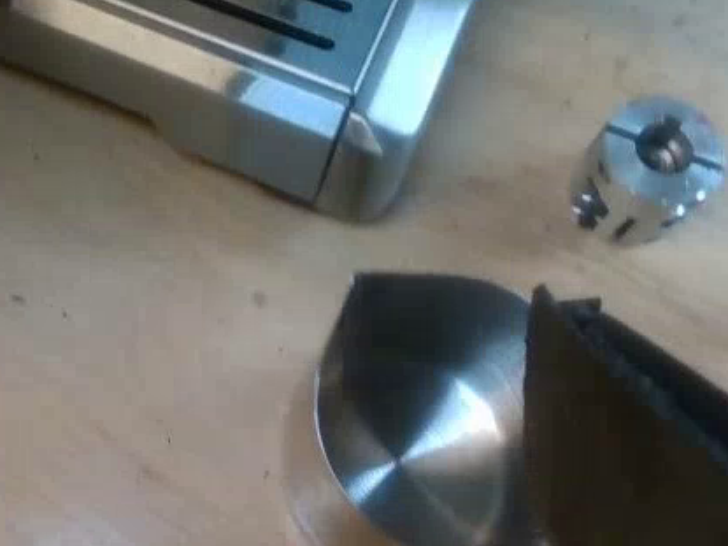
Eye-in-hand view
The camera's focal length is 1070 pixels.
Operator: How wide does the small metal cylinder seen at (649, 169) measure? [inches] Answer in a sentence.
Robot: The real-world width of the small metal cylinder seen at (649, 169) is close to 2.1in.
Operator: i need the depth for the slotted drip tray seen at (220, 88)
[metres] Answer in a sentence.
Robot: The distance between the lens and the slotted drip tray seen at (220, 88) is 0.356m.
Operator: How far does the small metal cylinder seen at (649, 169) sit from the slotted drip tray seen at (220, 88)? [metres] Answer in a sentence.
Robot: The direct distance between the slotted drip tray seen at (220, 88) and the small metal cylinder seen at (649, 169) works out to 0.147m.
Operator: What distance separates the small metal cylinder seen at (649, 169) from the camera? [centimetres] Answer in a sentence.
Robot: From the lens, the small metal cylinder seen at (649, 169) is about 36.3cm away.
